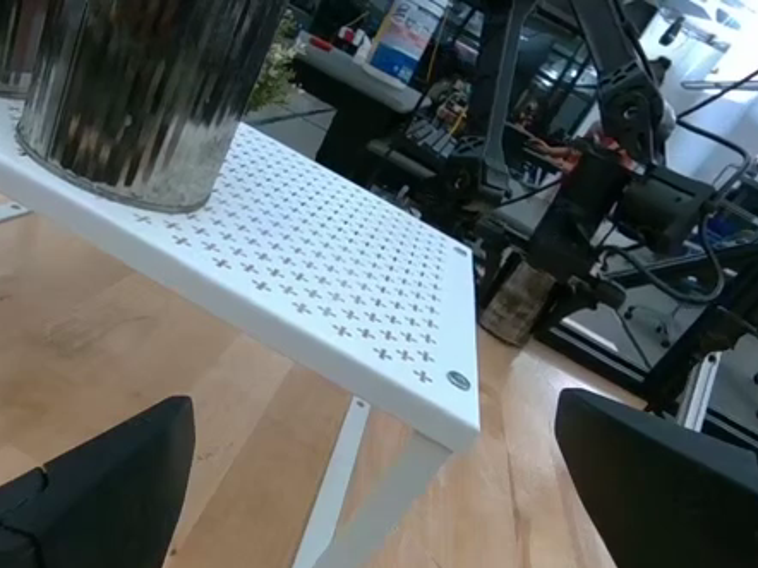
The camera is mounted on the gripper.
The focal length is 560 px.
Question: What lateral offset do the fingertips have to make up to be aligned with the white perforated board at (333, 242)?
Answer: left 5 millimetres

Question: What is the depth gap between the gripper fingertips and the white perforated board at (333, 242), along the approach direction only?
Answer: 163 millimetres

